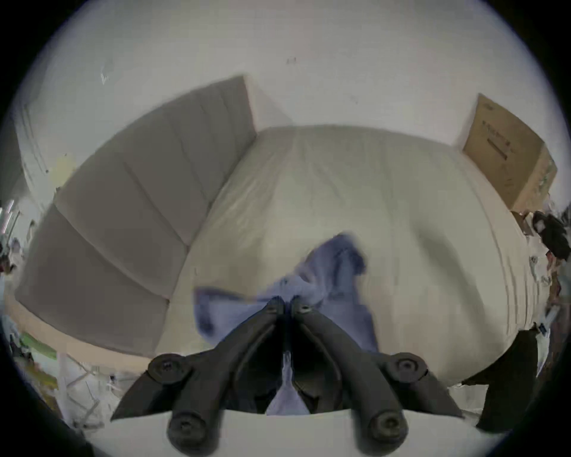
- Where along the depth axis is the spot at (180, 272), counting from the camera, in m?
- 0.386 m or so.
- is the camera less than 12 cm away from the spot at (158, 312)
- no
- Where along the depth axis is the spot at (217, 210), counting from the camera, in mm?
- Estimated at 509 mm.
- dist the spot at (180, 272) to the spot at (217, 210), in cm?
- It comes to 22.5 cm.
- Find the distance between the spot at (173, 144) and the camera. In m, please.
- Maybe 0.324 m.
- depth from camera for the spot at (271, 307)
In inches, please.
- Approximately 3.7 in.
